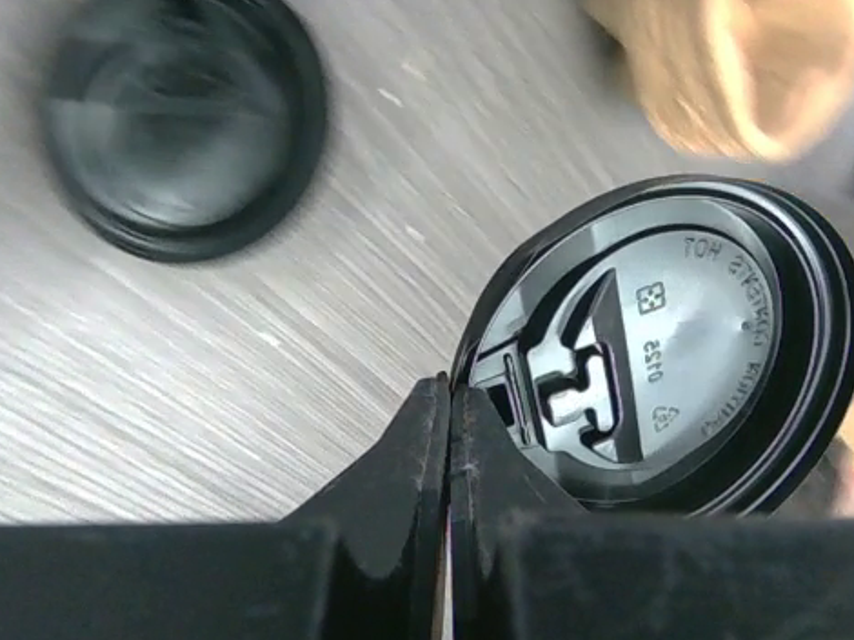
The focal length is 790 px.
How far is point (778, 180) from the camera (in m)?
0.484
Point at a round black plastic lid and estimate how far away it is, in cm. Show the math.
Position in the image: (184, 99)
Endpoints: (55, 170), (317, 54)
Apparent size = sqrt((317 - 55)**2 + (170 - 54)**2) = 287 px
Real size ~ 9.0 cm
Depth = focal length * real size / apparent size = 790 * 9.0 / 287 = 24.8 cm
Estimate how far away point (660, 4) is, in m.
0.294
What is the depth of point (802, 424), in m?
0.159
